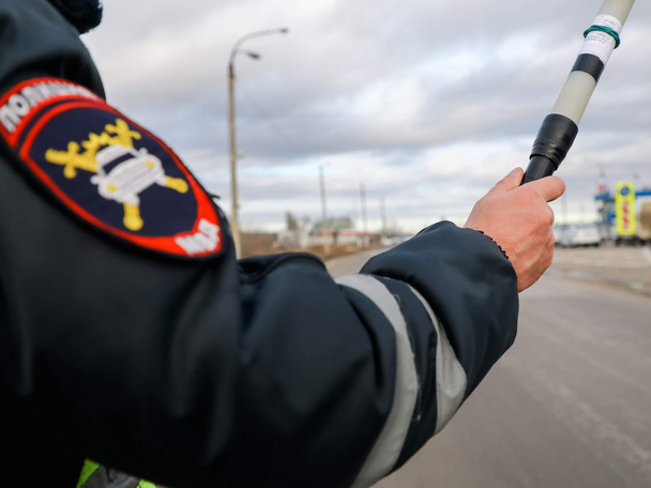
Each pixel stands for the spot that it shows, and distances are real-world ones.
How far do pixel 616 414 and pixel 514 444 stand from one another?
1067mm

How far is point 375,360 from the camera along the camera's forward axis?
86 cm

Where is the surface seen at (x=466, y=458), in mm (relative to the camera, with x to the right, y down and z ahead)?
(889, 1354, 4204)

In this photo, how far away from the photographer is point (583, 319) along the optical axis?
989 cm

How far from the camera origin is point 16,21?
79 centimetres

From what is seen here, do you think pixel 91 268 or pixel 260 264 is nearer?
pixel 91 268

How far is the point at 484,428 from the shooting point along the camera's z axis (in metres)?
4.83

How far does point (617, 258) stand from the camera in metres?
26.7

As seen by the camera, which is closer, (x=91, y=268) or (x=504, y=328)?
(x=91, y=268)

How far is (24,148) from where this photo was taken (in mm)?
736

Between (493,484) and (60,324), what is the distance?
3.45m

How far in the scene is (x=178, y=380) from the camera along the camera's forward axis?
0.76 m

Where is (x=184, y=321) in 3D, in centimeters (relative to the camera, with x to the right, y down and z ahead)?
(-16, 9, 76)

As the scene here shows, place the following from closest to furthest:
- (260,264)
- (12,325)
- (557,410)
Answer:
(12,325), (260,264), (557,410)

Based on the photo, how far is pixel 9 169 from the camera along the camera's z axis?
72 centimetres

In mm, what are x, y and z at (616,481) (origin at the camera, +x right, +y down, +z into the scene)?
(1611, 1315, 3665)

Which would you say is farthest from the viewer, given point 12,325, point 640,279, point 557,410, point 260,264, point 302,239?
point 302,239

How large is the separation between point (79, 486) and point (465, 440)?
151 inches

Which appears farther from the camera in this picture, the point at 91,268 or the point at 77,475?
the point at 77,475

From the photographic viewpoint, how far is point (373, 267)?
3.41 ft

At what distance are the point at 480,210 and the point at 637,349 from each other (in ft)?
23.4

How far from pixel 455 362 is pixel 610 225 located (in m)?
51.8

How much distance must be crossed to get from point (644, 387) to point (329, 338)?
5.66 m
